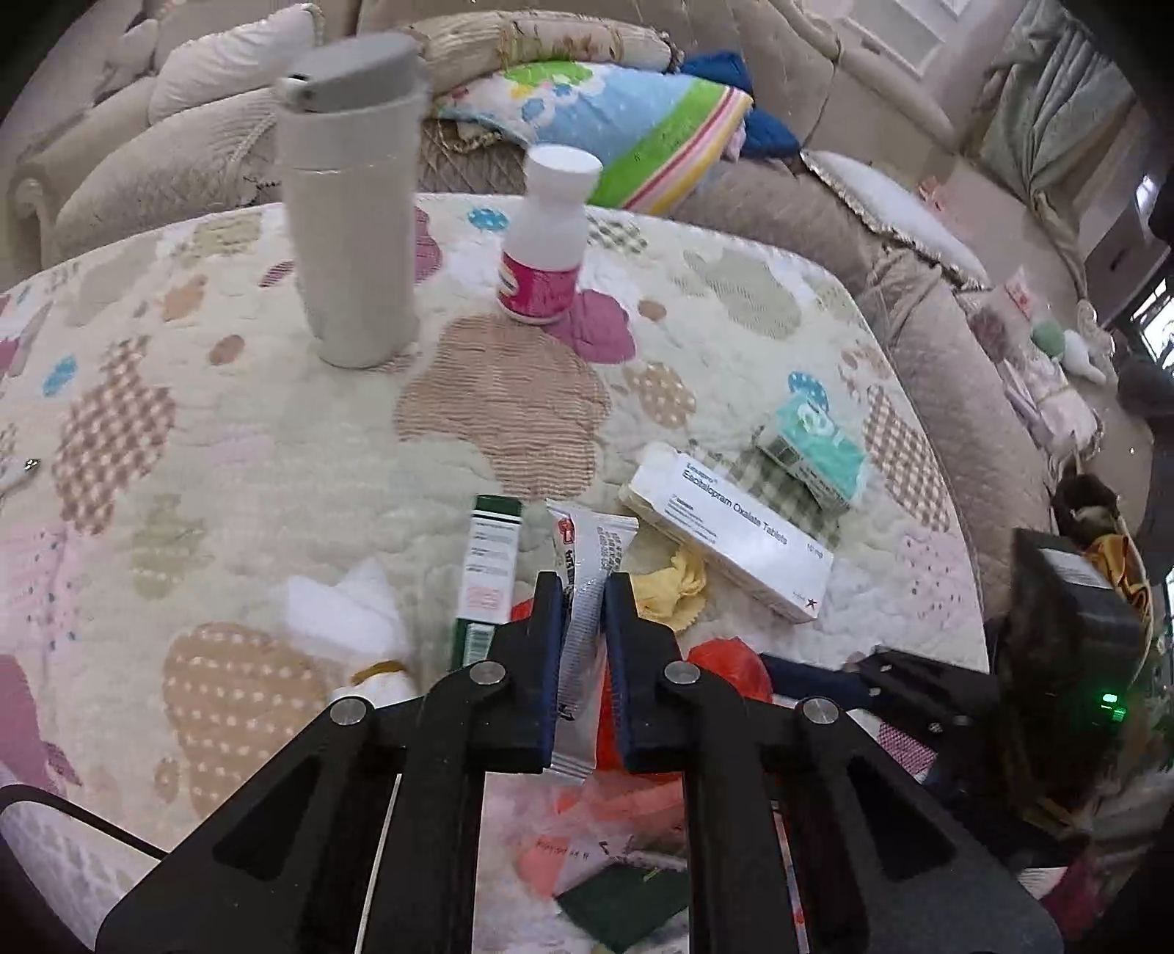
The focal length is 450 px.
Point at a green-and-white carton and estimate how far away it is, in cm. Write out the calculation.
Location: (490, 580)
Edge pixels: (461, 579), (513, 587)
Size in pixels = sqrt((513 - 461)^2 + (587 - 579)^2) = 53 px
Physical size: about 2.1 cm
Depth = focal length * physical size / size in pixels = 450 * 2.1 / 53 = 17.8 cm
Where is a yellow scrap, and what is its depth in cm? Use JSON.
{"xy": [672, 584], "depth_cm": 19.9}
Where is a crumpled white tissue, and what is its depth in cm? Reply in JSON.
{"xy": [345, 610], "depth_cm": 14.3}
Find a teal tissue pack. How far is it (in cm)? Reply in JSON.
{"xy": [815, 441], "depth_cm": 24.6}
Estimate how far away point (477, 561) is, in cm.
17.3
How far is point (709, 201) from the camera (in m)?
0.76
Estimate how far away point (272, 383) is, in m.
0.21
